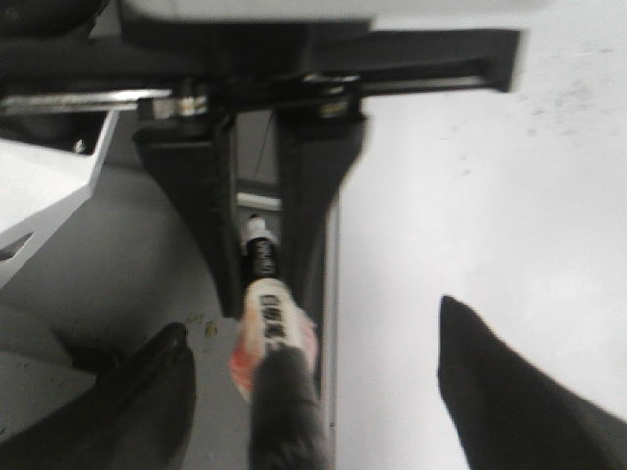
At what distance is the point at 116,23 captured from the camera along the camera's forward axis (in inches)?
4.98

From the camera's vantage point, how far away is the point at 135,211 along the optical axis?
123.3 centimetres

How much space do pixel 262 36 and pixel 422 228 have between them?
0.361m

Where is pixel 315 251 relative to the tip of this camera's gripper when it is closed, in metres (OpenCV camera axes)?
(-0.001, -0.023, 0.048)

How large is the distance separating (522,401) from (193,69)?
0.108 m

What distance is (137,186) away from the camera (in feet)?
4.158

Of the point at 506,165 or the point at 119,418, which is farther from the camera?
the point at 506,165

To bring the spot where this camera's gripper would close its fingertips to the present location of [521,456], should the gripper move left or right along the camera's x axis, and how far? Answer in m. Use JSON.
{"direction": "right", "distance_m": 0.031}

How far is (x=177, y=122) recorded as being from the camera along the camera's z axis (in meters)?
0.136

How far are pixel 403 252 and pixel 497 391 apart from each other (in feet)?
1.236

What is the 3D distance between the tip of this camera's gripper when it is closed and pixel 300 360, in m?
0.014

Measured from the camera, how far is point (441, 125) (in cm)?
48.3

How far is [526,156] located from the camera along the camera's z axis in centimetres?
40.3

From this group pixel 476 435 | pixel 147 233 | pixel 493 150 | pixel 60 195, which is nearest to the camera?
pixel 476 435

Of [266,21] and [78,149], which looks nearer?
[266,21]

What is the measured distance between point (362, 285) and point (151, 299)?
0.790m

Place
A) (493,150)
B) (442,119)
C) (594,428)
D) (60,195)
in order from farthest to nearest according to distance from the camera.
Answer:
(442,119)
(493,150)
(60,195)
(594,428)

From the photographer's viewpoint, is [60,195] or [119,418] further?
[60,195]

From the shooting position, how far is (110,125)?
43.1cm

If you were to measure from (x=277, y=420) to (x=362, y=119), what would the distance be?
3.33 inches

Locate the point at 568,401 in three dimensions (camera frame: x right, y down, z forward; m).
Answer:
(0.041, 0.028, 0.077)

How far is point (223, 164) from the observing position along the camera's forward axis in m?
0.138

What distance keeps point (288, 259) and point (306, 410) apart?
6.5 centimetres

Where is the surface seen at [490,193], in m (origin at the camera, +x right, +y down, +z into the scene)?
(0.154, -0.026, 0.414)

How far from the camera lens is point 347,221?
20.93 inches

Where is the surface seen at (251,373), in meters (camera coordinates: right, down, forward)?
(-0.017, 0.042, 0.136)

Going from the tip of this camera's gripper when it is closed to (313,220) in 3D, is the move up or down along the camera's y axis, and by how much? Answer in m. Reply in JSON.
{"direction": "up", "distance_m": 0.033}
